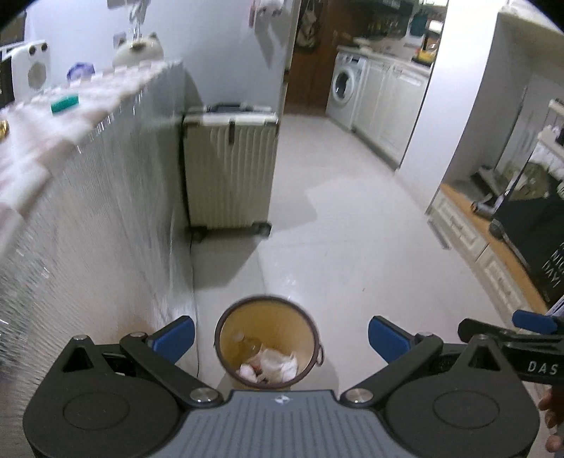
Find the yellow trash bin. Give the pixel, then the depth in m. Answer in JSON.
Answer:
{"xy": [266, 340], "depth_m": 0.743}

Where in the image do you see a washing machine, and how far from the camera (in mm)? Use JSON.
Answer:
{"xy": [344, 92], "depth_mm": 2288}

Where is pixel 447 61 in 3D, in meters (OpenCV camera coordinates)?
(1.042, -1.238, 1.046)

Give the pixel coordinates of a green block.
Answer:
(65,103)

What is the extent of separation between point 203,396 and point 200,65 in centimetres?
109.4

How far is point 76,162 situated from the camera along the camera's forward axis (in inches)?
5.24

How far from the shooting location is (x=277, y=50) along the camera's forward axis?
79.7cm

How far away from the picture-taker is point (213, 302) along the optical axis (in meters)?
0.937

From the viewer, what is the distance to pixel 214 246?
1128 mm

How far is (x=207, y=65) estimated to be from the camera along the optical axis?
30.78 inches

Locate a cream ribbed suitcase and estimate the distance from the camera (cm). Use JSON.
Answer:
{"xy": [229, 169], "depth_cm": 92.5}

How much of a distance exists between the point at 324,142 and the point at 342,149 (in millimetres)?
171

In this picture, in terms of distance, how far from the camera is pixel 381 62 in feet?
5.453

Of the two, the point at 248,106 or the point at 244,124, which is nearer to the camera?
the point at 244,124

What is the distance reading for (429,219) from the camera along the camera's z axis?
1.538m

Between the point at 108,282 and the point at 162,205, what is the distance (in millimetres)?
348

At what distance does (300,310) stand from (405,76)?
6.327 ft

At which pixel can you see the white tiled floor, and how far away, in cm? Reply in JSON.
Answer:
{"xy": [352, 229], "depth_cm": 133.7}

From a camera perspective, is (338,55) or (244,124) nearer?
(244,124)

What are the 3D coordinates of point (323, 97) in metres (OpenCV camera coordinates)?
(0.513, -2.004, 2.809)

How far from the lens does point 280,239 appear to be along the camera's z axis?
1.218m

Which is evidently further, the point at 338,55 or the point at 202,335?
the point at 338,55
